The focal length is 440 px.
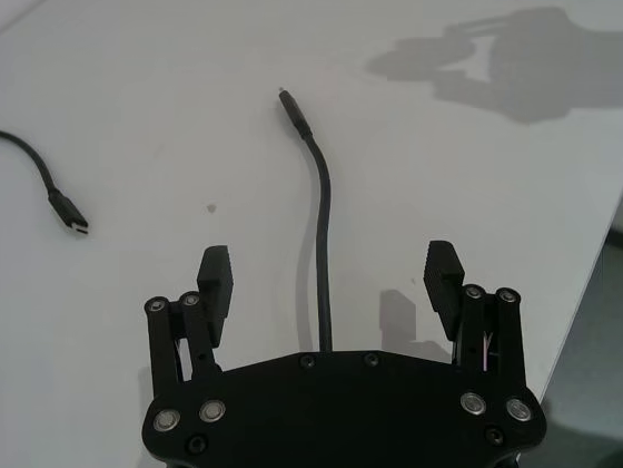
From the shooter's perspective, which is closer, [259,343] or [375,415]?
[375,415]

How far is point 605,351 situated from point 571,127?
82.6 cm

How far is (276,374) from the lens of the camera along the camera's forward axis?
11.0cm

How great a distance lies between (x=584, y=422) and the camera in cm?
78.8

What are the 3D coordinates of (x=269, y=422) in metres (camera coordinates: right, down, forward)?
(-0.009, 0.042, 0.098)

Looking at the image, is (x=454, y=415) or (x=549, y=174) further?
(x=549, y=174)

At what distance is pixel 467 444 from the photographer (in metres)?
0.092

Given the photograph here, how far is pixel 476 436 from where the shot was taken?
93mm

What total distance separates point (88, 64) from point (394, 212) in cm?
27.4

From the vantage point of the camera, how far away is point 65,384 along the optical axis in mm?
207

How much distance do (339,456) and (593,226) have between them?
16.7 centimetres

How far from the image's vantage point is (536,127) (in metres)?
0.229

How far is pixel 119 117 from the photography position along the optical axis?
297mm

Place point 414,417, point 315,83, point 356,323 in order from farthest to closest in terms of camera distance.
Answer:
point 315,83 → point 356,323 → point 414,417

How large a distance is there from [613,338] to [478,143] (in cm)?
86.2

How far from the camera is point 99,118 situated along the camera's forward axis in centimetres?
30.0

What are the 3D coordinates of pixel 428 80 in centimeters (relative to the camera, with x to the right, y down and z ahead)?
(7.0, -9.2, 26.2)

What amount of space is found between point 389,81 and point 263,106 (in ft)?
0.263

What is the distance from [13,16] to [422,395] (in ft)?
1.710

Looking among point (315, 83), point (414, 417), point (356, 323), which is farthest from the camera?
point (315, 83)

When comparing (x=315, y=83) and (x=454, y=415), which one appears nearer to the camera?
(x=454, y=415)

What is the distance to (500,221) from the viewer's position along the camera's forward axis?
0.205 metres

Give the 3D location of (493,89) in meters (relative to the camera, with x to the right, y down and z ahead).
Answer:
(0.104, -0.083, 0.249)
